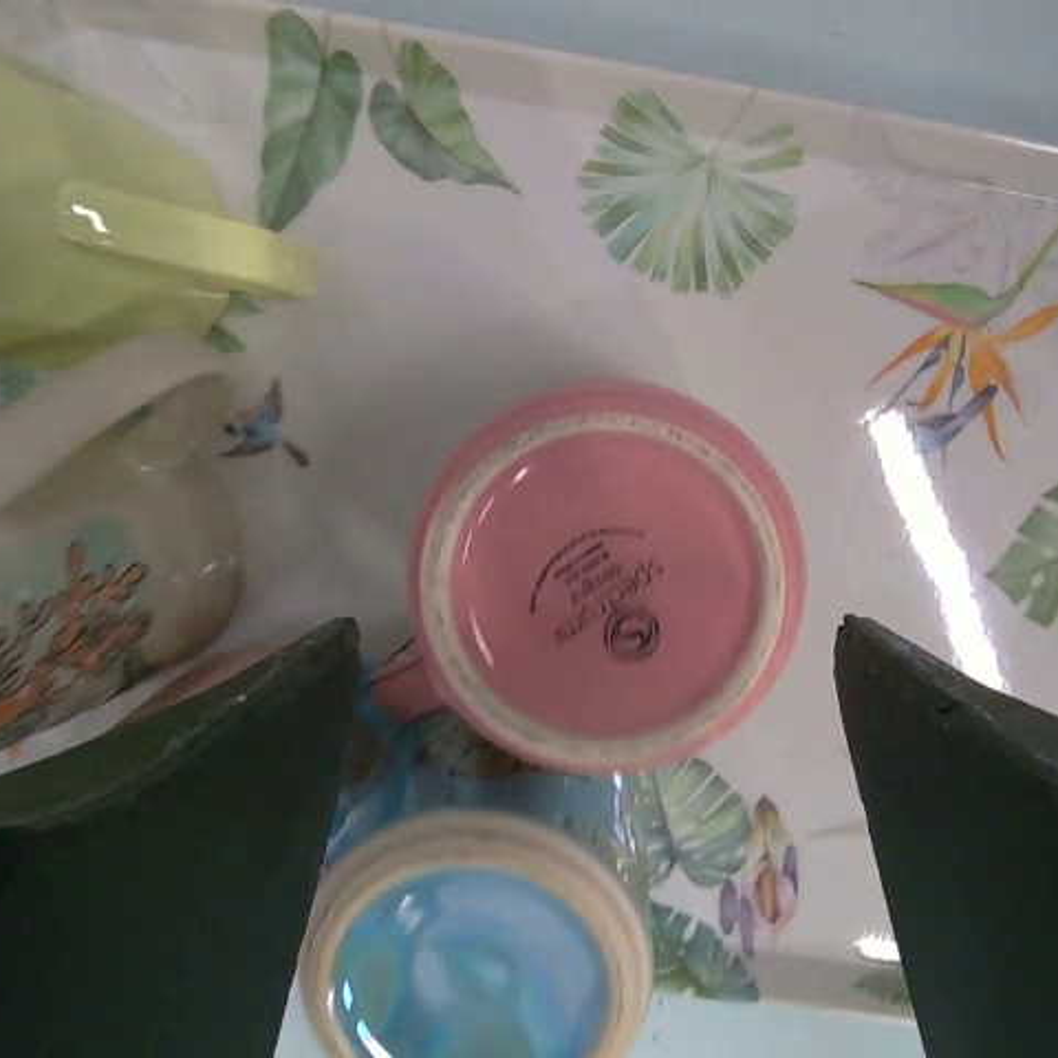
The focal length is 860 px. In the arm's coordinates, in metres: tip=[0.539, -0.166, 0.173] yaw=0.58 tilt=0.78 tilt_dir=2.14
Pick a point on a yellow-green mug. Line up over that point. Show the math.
Yellow-green mug: at (62, 232)
Spot straight below the gripper: (598, 602)
Gap right in the image ≈ -0.126 m
Gap up in the image ≈ 0.085 m
Image right, in the arm's axes = (cos(yaw), sin(yaw)) = (cos(0.58), sin(0.58)) = (0.836, 0.548)
Image up, in the arm's axes = (-sin(yaw), cos(yaw)) = (-0.548, 0.836)
Move = gap right * image right + gap up * image up = -0.126 * (0.836, 0.548) + 0.085 * (-0.548, 0.836) = (-0.152, 0.002) m
Target = tip + move = (0.539, -0.166) + (-0.152, 0.002) = (0.387, -0.164) m
Distance to move = sqrt((-0.152)^2 + 0.002^2) = 0.152 m
Already lined up (within 0.02 m)? 0.152 >= 0.02, so no
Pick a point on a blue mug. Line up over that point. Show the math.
Blue mug: at (479, 926)
Spot straight below the gripper: (598, 602)
Gap right in the image ≈ -0.027 m
Gap up in the image ≈ -0.074 m
Image right, in the arm's axes = (cos(yaw), sin(yaw)) = (cos(0.58), sin(0.58)) = (0.836, 0.548)
Image up, in the arm's axes = (-sin(yaw), cos(yaw)) = (-0.548, 0.836)
Move = gap right * image right + gap up * image up = -0.027 * (0.836, 0.548) + (-0.074) * (-0.548, 0.836) = (0.018, -0.077) m
Target = tip + move = (0.539, -0.166) + (0.018, -0.077) = (0.557, -0.243) m
Distance to move = sqrt(0.018^2 + (-0.077)^2) = 0.079 m
Already lined up (within 0.02 m)? 0.079 >= 0.02, so no
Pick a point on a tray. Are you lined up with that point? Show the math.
Tray: at (1023, 441)
Spot straight below the gripper: (598, 602)
Gap right in the image ≈ 0.147 m
Gap up in the image ≈ 0.033 m
Image right, in the arm's axes = (cos(yaw), sin(yaw)) = (cos(0.58), sin(0.58)) = (0.836, 0.548)
Image up, in the arm's axes = (-sin(yaw), cos(yaw)) = (-0.548, 0.836)
Move = gap right * image right + gap up * image up = 0.147 * (0.836, 0.548) + 0.033 * (-0.548, 0.836) = (0.105, 0.108) m
Target = tip + move = (0.539, -0.166) + (0.105, 0.108) = (0.644, -0.058) m
Distance to move = sqrt(0.105^2 + 0.108^2) = 0.151 m
Lined up (within 0.02 m)? 0.151 >= 0.02, so no
